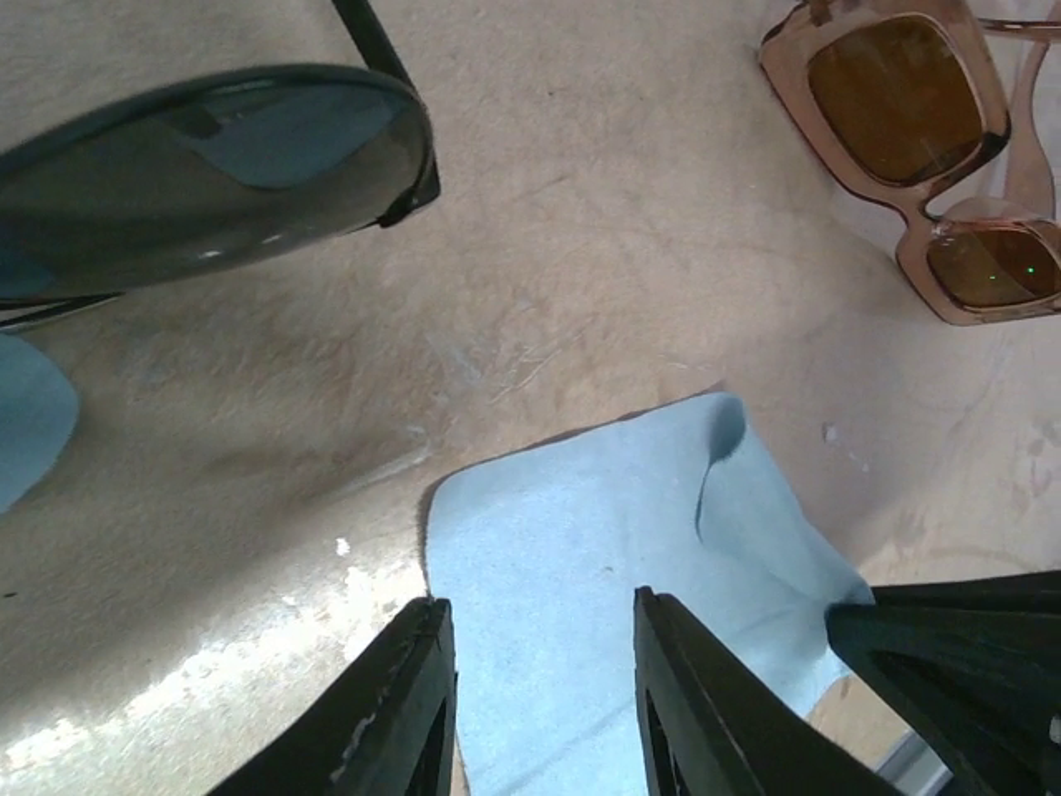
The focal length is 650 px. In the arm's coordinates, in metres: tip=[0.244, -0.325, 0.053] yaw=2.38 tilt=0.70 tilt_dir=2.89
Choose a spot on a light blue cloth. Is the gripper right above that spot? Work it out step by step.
Light blue cloth: pixel (547, 534)
Where the gripper would land: (419, 552)
Error right in the image ≈ 0.032 m
Error up in the image ≈ -0.003 m
Image right, in the arm's axes = (cos(yaw), sin(yaw)) = (cos(2.38), sin(2.38)) = (-0.724, 0.690)
Image up, in the arm's axes = (-sin(yaw), cos(yaw)) = (-0.690, -0.724)
Move = error right × image right + error up × image up = 0.032 × (-0.724, 0.690) + (-0.003) × (-0.690, -0.724) = (-0.021, 0.024) m
Goal = tip + move = (0.244, -0.325) + (-0.021, 0.024) = (0.223, -0.301) m
Length of the move = √((-0.021)² + 0.024²) = 0.032 m
Lined up (within 0.02 m)? 0.032 ≥ 0.02, so no
